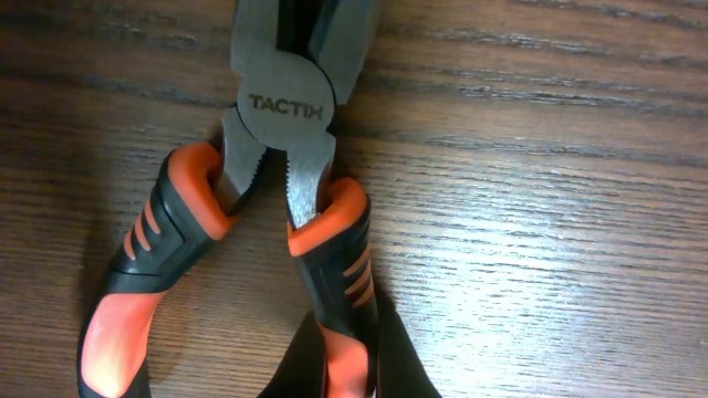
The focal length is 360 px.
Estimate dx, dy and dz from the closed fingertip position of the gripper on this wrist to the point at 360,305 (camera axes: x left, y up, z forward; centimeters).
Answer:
(-0.2, 1.2, -1.8)

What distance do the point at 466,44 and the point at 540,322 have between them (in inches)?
2.95

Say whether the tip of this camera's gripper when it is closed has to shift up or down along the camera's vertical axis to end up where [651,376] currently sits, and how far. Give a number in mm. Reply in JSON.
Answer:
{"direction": "down", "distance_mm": 18}

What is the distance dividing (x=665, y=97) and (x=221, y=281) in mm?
107

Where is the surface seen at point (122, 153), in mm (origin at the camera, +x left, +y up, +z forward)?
(50, 10, 79)

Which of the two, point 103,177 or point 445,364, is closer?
point 103,177

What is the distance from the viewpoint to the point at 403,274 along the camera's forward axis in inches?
3.57

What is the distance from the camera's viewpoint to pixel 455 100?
7.2 cm

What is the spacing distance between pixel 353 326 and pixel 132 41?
73 millimetres

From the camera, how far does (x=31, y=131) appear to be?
7.7 cm

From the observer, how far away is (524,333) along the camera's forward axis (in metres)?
0.098

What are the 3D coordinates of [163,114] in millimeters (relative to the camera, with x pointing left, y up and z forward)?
(39, 17, 75)

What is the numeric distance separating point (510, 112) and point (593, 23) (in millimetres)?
21

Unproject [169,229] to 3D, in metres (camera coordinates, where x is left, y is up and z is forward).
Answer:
(0.035, -0.006, 0.069)

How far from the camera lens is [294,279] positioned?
9.2cm

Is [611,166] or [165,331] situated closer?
[611,166]

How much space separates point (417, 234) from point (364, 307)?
0.070ft

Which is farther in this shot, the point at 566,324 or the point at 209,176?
the point at 566,324

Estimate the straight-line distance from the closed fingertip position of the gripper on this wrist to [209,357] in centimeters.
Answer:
4.4

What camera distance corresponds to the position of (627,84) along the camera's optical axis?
7.0cm

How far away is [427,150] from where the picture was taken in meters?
0.077

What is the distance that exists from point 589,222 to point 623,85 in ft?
0.102

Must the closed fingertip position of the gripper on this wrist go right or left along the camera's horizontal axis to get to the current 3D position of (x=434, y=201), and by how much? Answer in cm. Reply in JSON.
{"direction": "right", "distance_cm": 1.9}

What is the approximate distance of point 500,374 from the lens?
10.5 centimetres

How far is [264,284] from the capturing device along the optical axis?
93 millimetres
